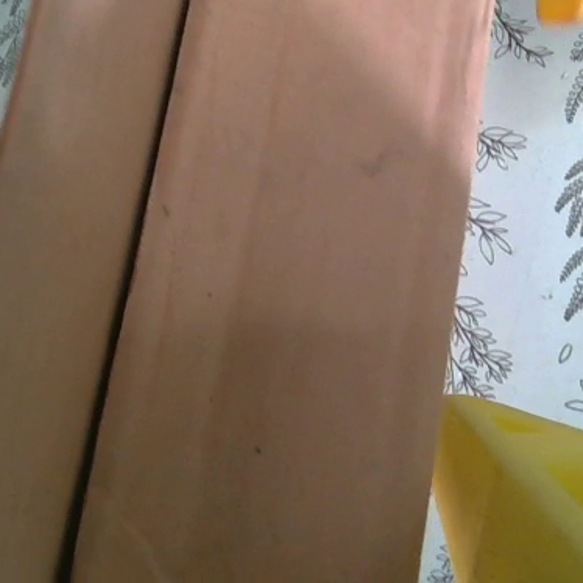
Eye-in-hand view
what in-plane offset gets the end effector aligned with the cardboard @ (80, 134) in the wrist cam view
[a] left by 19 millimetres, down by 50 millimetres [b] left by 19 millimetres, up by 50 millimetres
[b]
